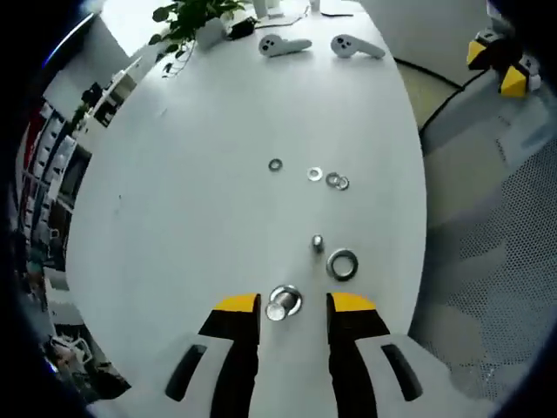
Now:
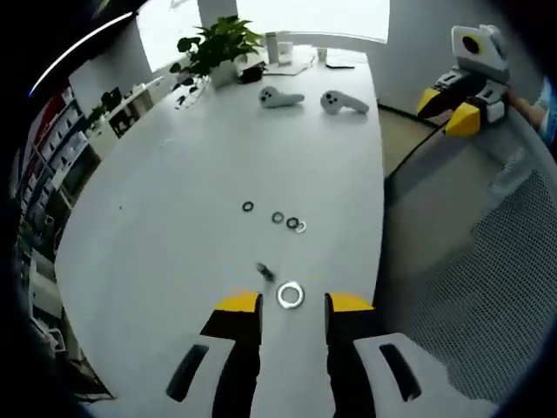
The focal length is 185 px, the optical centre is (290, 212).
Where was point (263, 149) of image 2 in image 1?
[277, 99]
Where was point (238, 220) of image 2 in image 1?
[266, 183]
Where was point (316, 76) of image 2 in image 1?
[314, 24]
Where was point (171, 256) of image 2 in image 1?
[190, 240]
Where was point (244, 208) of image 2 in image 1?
[271, 167]
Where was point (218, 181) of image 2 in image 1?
[230, 141]
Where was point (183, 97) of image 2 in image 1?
[169, 65]
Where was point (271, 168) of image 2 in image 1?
[293, 118]
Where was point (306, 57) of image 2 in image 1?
[298, 7]
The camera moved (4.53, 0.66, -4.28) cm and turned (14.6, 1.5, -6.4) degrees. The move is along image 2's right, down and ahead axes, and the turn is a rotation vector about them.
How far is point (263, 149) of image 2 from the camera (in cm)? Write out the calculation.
In image 1: (277, 99)
Lens distortion: too large to triangulate
Depth by eye ≈ 37.4 cm
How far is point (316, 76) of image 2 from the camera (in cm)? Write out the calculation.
In image 1: (314, 24)
Lens distortion: too large to triangulate
Depth by eye ≈ 62.9 cm
